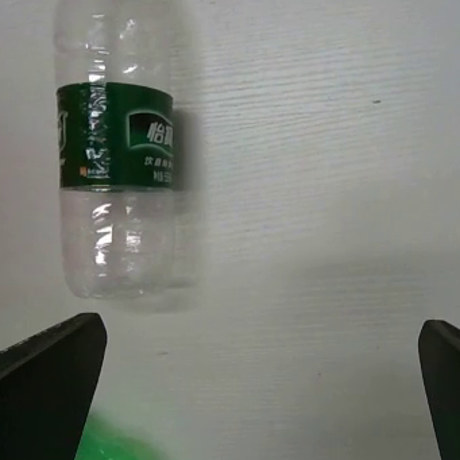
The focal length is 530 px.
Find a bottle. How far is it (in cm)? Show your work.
Location: (112, 42)
Endpoints: (58, 121), (171, 117)
Span in pixels = √((171 − 58)² + (121 − 117)²) = 113 px
Actual span ≈ 6.2 cm
Depth = focal length × actual span / span in pixels = 530 × 6.2 / 113 = 29.1 cm
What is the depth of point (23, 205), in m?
0.352
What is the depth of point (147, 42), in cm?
31.4
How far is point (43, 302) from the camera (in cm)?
35.7
